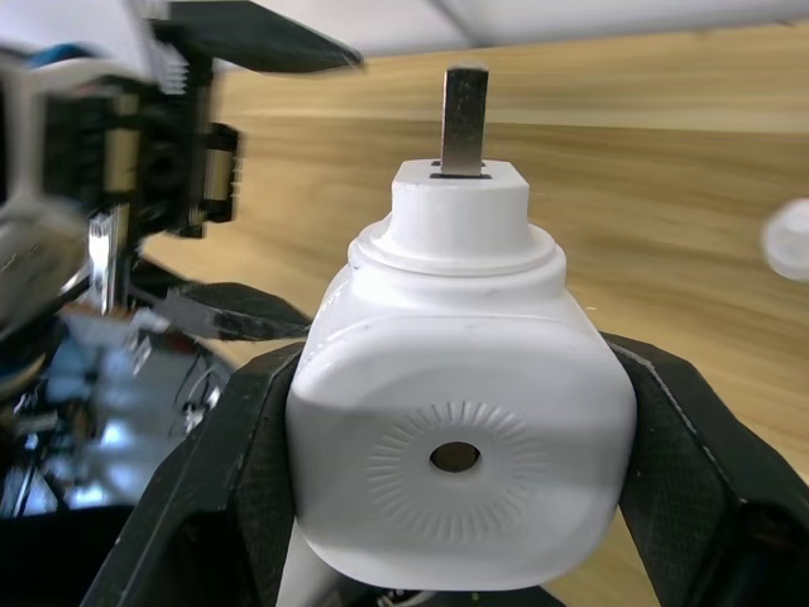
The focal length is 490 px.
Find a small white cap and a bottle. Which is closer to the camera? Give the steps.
Small white cap: at (785, 237), depth ≈ 20.2 cm
Bottle: at (462, 404), depth ≈ 7.2 cm
Depths: 7.2 < 20.2
Closer: bottle
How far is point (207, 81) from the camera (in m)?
0.163
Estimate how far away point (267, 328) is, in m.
0.156
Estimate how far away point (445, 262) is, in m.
0.073
